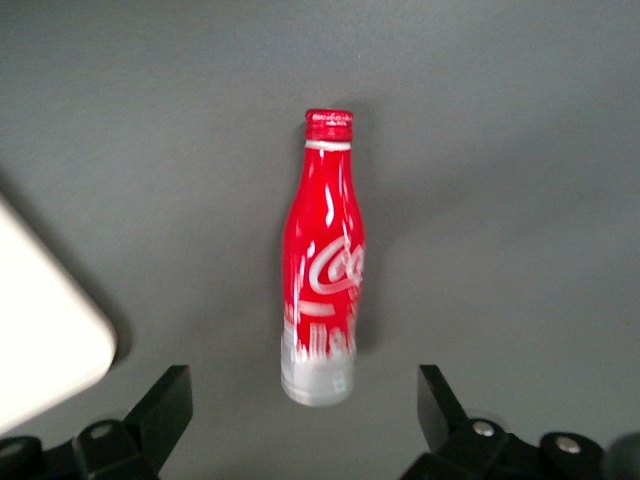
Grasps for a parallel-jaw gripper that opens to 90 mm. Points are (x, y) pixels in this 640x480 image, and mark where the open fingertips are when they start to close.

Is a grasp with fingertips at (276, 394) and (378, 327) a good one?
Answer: No

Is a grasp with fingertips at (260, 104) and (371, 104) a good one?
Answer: No

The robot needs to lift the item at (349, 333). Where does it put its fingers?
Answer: [[266, 256], [375, 258]]

